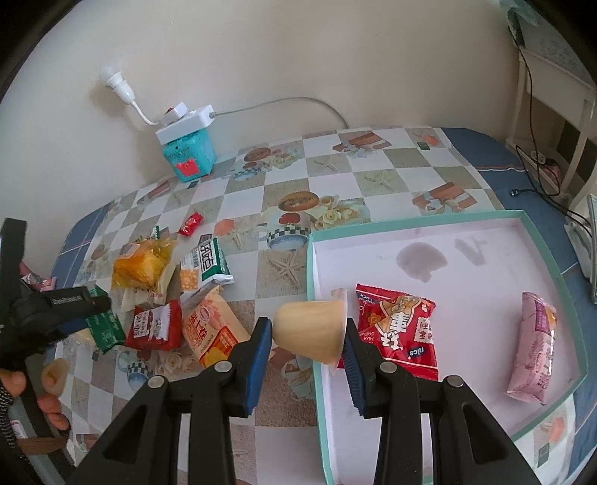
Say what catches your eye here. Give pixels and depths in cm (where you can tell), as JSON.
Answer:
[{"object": "teal-edged tray", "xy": [312, 269], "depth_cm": 20.2}, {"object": "tan jelly cup", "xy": [310, 330], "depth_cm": 11.1}, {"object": "pink packet", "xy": [534, 347]}, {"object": "red snack packet", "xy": [399, 332], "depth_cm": 14.4}]

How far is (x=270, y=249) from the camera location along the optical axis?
26.1cm

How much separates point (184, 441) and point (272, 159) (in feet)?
1.404

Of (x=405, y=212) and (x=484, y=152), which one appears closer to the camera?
(x=405, y=212)

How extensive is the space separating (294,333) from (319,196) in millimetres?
225

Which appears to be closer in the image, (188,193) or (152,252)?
(152,252)

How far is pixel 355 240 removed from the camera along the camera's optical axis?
0.757 feet

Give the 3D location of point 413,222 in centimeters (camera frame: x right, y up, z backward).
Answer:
(11.6, 4.3, -21.6)

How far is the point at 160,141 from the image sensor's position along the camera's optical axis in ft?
1.072

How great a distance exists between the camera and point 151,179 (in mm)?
445

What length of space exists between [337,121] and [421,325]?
0.414 meters

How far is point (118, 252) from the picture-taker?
1.065 ft

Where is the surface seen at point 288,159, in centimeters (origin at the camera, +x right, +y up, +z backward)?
(-2.4, 17.9, -36.7)

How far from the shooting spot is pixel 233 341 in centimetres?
16.6

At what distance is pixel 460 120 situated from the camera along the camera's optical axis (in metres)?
0.362

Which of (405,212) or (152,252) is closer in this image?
(152,252)

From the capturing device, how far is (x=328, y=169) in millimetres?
331

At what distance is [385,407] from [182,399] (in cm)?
6.9
